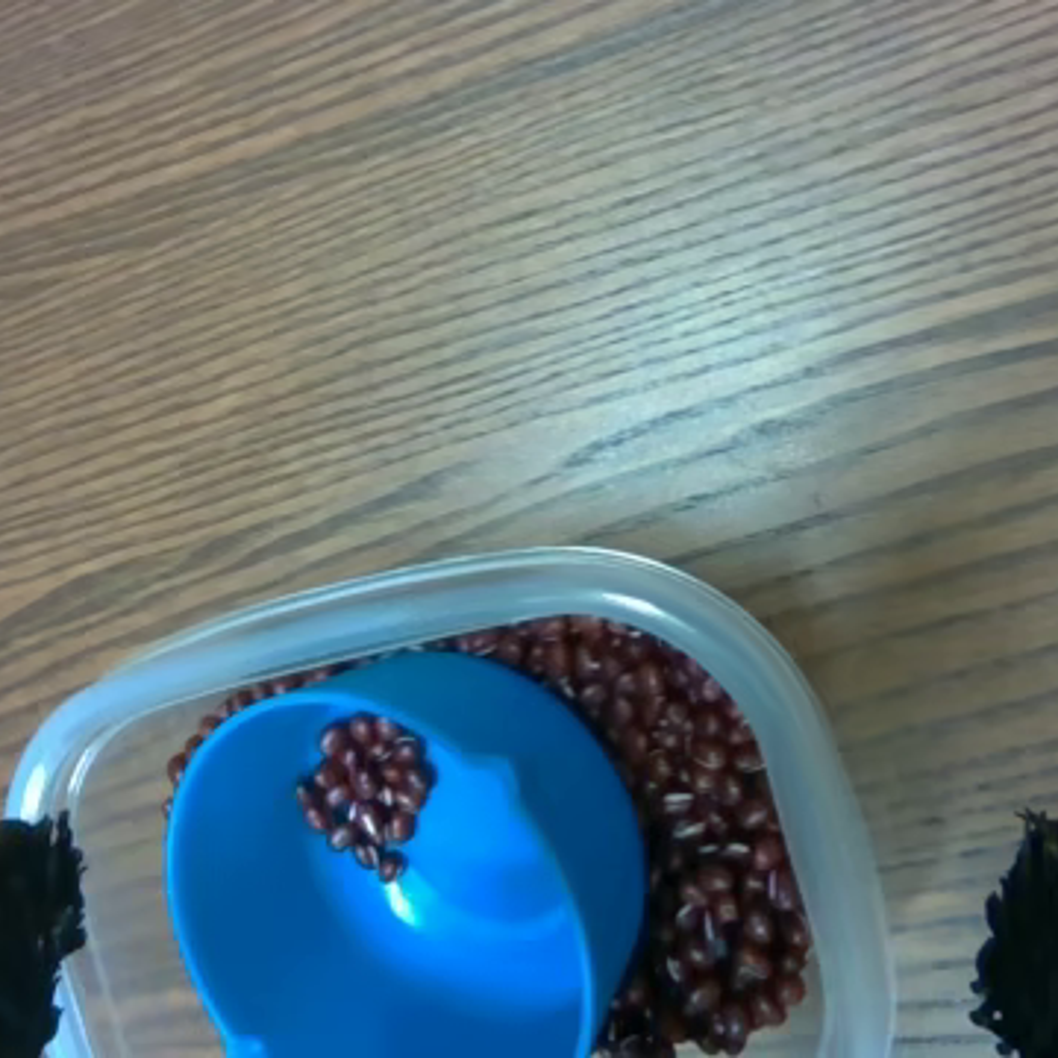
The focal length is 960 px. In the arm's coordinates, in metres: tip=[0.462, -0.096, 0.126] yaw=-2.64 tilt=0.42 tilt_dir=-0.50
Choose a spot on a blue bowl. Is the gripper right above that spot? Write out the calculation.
Blue bowl: pixel (448, 965)
Going straight down, the gripper lands at: (659, 677)
Error right in the picture ~ -0.045 m
Error up in the picture ~ -0.067 m
Picture right, in the arm's axes = (cos(yaw), sin(yaw)) = (cos(-2.64), sin(-2.64)) = (-0.877, -0.481)
Picture up, in the arm's axes = (-sin(yaw), cos(yaw)) = (0.481, -0.877)
Move = error right * picture right + error up * picture up = -0.045 * (-0.877, -0.481) + (-0.067) * (0.481, -0.877) = (0.007, 0.080) m
Target = tip + move = (0.462, -0.096) + (0.007, 0.080) = (0.469, -0.016) m
Length of the move = sqrt(0.007**2 + 0.080**2) = 0.080 m
Lined up (within 0.02 m)? 0.080 >= 0.02, so no
